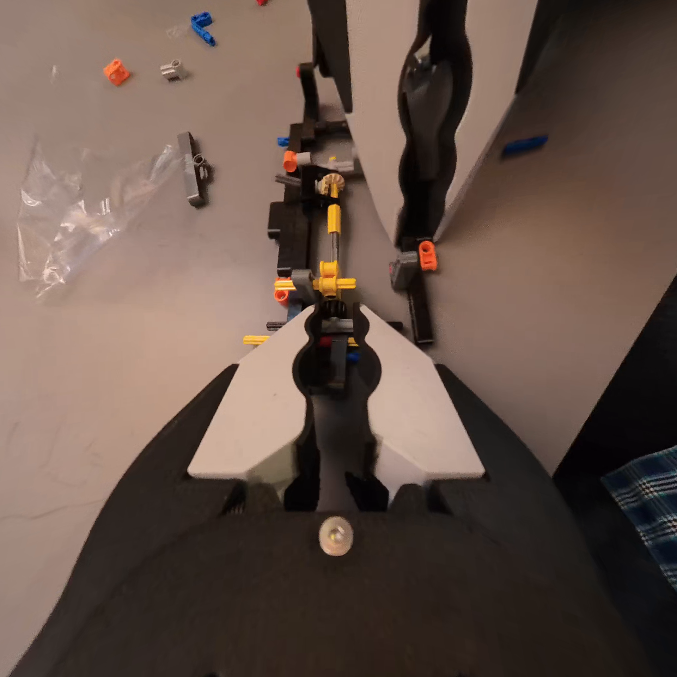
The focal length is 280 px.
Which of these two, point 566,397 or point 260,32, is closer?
point 566,397

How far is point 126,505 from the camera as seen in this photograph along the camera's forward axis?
2.24 inches

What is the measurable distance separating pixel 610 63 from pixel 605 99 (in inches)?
1.11

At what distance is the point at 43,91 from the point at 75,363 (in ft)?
0.735

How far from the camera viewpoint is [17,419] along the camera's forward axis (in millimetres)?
160

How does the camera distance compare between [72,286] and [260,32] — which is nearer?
[72,286]

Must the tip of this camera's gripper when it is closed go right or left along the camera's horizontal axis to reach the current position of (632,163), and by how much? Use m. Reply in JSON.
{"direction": "right", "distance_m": 0.164}

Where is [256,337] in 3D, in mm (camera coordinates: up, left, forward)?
(0, 43, 149)

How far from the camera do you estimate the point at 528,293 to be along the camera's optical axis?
14.9cm

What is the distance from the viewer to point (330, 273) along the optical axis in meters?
0.139

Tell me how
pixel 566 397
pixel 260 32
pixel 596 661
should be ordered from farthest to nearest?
pixel 260 32
pixel 566 397
pixel 596 661

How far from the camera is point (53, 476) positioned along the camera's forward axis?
0.150 metres

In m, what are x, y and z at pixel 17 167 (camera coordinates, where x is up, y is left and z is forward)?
(0.122, 0.229, 0.203)

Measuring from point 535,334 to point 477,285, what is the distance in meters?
0.038

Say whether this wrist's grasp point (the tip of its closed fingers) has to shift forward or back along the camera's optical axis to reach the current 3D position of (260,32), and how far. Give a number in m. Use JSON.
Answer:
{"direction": "forward", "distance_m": 0.059}

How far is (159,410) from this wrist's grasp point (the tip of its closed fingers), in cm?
11.1

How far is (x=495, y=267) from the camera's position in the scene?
154 mm

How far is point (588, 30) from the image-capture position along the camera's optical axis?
18.2 centimetres

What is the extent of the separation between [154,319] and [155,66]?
0.201m

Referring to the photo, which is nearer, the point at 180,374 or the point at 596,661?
the point at 596,661

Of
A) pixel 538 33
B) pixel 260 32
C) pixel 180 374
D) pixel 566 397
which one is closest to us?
pixel 538 33

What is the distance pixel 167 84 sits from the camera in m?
0.208

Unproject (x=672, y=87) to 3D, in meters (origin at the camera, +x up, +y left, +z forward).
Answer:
(0.147, -0.196, 0.167)

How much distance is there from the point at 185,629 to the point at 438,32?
0.207 m

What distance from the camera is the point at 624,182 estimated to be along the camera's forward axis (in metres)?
0.157

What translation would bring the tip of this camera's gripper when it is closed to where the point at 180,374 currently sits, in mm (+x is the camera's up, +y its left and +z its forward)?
(-35, 88, 6)

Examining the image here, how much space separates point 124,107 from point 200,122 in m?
0.064
